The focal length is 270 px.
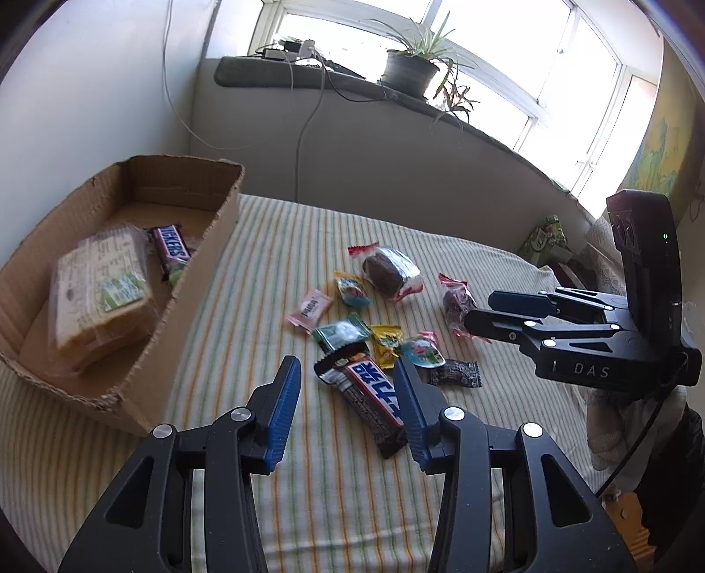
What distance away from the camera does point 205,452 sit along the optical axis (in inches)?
2.39

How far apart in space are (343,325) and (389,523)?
0.494ft

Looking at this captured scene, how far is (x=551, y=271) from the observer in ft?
1.488

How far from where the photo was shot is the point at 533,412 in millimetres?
205

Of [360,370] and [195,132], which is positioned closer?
[360,370]

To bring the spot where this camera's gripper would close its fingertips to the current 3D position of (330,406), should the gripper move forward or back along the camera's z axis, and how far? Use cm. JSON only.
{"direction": "forward", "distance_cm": 3.4}

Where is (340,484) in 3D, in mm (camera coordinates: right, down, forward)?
(-4, 112, 129)

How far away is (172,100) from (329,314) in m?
0.536

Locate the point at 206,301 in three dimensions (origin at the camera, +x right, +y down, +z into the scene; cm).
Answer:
(-11.1, 0.7, 19.3)

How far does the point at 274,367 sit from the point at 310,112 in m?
0.576

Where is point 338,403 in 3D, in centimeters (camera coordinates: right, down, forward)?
(-0.6, 7.3, 16.8)

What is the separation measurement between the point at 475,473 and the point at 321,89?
26.09 inches

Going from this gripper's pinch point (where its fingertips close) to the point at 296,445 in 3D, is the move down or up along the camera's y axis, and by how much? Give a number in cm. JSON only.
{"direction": "down", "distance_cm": 5.6}

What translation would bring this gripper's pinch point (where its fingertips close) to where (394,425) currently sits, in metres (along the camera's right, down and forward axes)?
(0.029, 0.045, 0.017)

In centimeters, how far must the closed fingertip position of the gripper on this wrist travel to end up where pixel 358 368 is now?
4.5

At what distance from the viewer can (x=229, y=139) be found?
1.751ft

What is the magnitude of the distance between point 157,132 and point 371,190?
1.761 ft

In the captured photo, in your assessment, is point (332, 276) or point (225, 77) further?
point (225, 77)

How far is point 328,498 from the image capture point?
12.1 cm

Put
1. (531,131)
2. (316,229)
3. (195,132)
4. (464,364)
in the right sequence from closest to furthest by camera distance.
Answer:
(464,364) < (316,229) < (195,132) < (531,131)

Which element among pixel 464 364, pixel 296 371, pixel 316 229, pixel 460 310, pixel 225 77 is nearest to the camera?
pixel 296 371

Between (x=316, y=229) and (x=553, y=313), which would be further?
(x=316, y=229)

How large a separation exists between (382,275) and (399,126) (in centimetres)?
50.6

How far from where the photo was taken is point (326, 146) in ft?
1.911

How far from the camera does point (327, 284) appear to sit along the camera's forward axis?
0.817 ft

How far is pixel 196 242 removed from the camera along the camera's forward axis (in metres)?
0.229

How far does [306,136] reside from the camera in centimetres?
55.8
